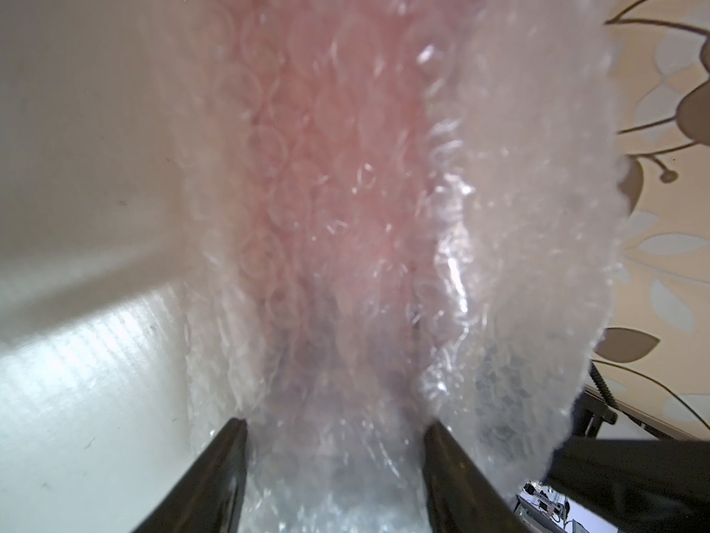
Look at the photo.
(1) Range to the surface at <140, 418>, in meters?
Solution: The surface at <140, 418> sits about 0.122 meters away.
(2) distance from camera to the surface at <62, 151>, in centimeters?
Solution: I'd estimate 8.1 centimeters.
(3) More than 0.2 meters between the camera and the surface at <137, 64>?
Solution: No
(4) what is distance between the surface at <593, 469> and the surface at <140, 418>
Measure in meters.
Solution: Roughly 0.211 meters.
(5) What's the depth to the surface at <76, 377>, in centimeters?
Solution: Estimated at 10.0 centimeters.
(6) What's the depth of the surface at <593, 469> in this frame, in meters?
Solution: The camera is 0.151 meters from the surface at <593, 469>.
